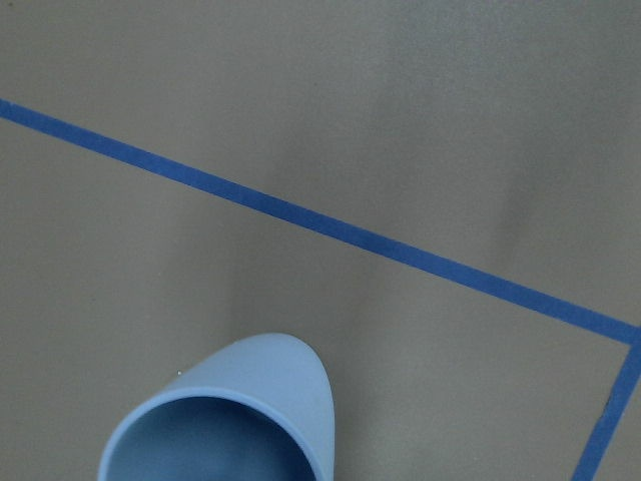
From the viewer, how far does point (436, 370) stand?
0.249m

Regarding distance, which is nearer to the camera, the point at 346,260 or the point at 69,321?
the point at 346,260

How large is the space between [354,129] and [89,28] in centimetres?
15.7

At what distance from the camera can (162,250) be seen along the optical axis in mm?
261

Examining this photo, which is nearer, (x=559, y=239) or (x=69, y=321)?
(x=559, y=239)

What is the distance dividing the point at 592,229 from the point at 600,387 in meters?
0.083

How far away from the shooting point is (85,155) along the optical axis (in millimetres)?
262

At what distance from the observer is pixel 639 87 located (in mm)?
225

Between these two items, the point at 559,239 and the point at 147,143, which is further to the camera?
the point at 147,143

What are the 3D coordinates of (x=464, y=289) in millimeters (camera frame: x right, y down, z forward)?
(76, 26, 244)

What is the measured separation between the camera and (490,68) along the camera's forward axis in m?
0.232

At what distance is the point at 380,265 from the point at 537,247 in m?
0.081

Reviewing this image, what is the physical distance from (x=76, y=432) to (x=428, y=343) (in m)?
0.216

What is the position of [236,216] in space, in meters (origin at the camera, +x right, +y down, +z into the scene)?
(-0.046, -0.012, 0.255)

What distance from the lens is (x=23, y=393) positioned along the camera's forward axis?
0.281 meters

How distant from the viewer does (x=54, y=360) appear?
276mm

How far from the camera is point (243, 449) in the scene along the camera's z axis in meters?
0.235

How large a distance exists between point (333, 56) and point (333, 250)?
101 mm

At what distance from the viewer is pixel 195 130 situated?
0.830ft

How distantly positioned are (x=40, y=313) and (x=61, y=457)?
0.090 metres

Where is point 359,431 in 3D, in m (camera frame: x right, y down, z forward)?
(0.021, 0.107, 0.258)
